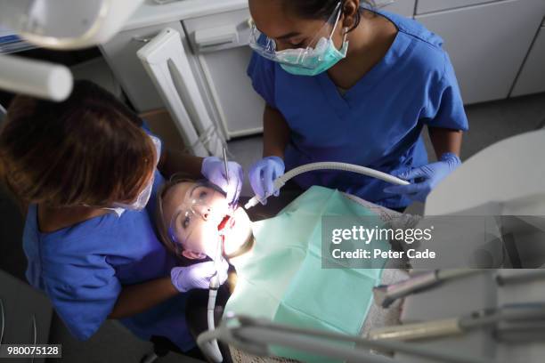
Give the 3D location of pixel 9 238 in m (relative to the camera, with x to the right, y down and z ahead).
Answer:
(-1.68, 0.37, 2.37)

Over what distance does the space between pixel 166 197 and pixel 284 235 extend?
41 centimetres

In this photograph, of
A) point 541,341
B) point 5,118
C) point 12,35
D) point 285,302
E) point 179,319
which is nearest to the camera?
point 541,341

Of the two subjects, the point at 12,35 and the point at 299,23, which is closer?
the point at 299,23

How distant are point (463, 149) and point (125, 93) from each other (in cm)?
202

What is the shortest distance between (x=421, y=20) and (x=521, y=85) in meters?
0.91

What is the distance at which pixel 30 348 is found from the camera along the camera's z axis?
1790 mm

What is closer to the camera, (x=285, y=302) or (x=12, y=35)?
(x=285, y=302)

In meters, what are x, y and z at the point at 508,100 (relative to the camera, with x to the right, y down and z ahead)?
(1.53, -0.53, 2.40)

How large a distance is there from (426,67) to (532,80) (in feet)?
5.09

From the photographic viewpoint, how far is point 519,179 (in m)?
0.49

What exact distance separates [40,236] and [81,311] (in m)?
0.25

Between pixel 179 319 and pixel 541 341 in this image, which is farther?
pixel 179 319

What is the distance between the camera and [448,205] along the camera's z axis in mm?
535

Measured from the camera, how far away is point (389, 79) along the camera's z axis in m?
1.13

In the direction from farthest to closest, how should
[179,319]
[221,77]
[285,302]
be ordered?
[221,77] > [179,319] > [285,302]

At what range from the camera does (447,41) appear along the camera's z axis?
6.24ft

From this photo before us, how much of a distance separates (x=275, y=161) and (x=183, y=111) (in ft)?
2.61

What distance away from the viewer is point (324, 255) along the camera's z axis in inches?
39.1

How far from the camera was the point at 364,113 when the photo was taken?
1192 millimetres

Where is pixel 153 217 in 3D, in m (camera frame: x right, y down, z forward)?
(-0.39, 0.12, 1.22)

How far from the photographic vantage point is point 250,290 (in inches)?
40.0

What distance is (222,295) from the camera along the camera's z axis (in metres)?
1.25
